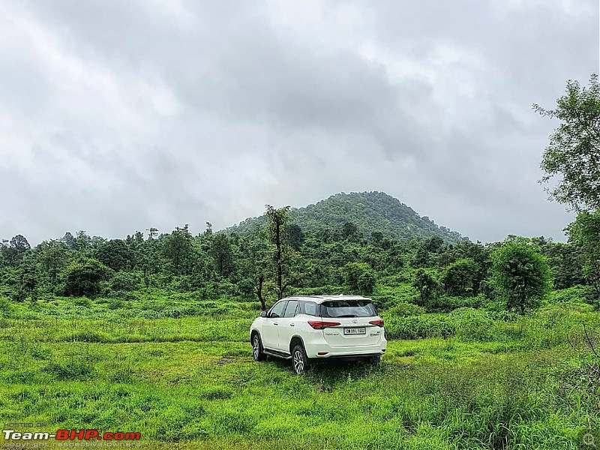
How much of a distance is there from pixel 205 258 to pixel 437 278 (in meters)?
25.7

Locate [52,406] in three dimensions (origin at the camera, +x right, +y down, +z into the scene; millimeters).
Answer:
(-3769, 2762, 7199)

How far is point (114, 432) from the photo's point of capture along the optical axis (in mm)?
6152

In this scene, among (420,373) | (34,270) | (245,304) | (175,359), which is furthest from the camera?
(34,270)

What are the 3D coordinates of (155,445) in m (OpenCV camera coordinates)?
(-1.74, 2.66, 5.70)

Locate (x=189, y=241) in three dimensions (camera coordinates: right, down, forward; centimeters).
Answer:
(-1235, 180, 5272)

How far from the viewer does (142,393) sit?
7.95 meters

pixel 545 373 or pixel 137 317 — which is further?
pixel 137 317

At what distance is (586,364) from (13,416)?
862 centimetres

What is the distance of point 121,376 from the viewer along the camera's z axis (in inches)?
367

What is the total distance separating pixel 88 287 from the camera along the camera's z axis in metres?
39.9

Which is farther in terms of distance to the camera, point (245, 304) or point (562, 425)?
point (245, 304)

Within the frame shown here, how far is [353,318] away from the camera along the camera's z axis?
9.41 m

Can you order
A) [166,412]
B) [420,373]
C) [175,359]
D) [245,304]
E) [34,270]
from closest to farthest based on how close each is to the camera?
[166,412] < [420,373] < [175,359] < [245,304] < [34,270]

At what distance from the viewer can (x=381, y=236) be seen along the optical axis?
61125mm

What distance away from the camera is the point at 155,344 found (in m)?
14.6

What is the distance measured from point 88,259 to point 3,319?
74.3 feet

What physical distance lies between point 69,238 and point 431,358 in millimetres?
78539

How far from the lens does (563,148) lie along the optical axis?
1727 cm

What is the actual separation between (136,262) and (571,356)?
150 ft

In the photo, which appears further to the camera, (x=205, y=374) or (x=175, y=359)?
(x=175, y=359)

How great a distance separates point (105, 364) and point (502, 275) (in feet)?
58.3

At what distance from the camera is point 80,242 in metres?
62.7
